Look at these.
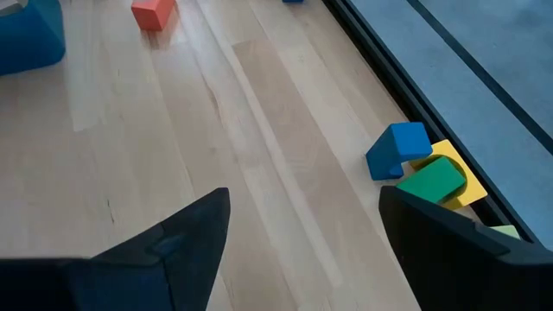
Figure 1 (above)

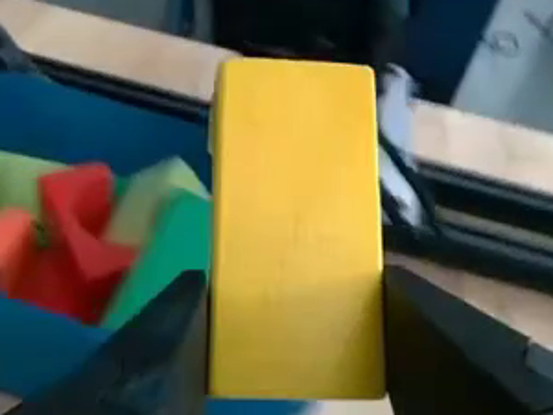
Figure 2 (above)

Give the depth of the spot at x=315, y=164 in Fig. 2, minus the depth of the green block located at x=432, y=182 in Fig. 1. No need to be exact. -6 inches
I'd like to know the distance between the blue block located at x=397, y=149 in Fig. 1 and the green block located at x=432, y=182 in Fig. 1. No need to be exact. 2 inches
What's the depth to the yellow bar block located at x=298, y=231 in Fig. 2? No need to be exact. 4 inches
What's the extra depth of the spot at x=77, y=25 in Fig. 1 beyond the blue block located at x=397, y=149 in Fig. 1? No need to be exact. 5 inches
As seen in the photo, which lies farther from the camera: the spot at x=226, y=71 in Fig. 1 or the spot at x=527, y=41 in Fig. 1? the spot at x=527, y=41 in Fig. 1
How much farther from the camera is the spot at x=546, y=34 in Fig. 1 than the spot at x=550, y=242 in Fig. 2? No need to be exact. 51 inches
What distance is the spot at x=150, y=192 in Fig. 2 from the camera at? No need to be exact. 9 inches
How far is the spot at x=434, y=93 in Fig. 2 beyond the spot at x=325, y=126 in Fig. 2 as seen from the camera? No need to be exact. 79 inches
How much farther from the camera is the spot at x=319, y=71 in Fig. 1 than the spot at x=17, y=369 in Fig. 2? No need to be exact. 5 inches
